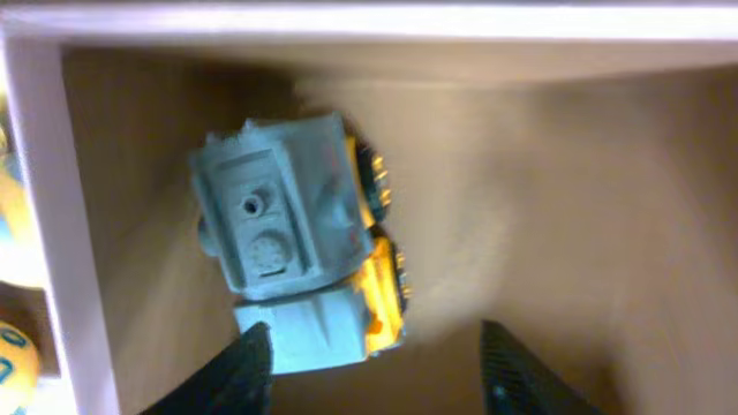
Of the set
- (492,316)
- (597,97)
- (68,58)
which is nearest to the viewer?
(68,58)

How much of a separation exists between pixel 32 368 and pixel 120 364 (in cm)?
15.4

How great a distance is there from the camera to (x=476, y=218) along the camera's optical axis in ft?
0.563

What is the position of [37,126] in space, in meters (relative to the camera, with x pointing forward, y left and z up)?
(0.082, 0.073, 0.018)

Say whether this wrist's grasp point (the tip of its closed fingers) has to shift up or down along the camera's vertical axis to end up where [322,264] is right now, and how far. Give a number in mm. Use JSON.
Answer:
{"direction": "up", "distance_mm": 19}

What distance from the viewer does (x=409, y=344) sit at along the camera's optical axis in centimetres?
18.9

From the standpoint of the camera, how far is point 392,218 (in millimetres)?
175

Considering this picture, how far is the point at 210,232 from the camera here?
10.4cm

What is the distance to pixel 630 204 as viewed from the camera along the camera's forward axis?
163 mm

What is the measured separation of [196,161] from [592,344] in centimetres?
19.1

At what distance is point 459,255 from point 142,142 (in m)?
0.135

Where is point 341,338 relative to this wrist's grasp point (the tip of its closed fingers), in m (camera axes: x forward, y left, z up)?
(0.015, 0.007, -0.004)

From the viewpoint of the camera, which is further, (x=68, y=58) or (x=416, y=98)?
(x=416, y=98)

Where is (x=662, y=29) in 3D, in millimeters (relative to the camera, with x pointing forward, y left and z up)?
(65, -52, 31)

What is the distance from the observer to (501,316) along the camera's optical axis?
181mm

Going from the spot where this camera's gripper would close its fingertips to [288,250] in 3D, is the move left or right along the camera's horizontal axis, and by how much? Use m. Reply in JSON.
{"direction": "left", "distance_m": 0.021}

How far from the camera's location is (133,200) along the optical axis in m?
0.108

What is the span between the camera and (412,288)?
0.182 meters

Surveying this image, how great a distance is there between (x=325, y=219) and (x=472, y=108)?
3.60 inches

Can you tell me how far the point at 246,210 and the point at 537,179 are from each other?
12.7 centimetres

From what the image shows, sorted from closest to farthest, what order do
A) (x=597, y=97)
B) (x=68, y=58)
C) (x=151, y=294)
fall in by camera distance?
1. (x=68, y=58)
2. (x=151, y=294)
3. (x=597, y=97)

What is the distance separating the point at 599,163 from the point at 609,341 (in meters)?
0.088

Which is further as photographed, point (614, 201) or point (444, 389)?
point (444, 389)

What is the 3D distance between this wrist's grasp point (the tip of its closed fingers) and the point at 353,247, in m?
0.029

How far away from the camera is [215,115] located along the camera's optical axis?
0.147 metres

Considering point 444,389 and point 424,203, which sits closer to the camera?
point 424,203

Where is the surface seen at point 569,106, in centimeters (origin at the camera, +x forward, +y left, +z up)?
(15.6, -8.6, 4.2)
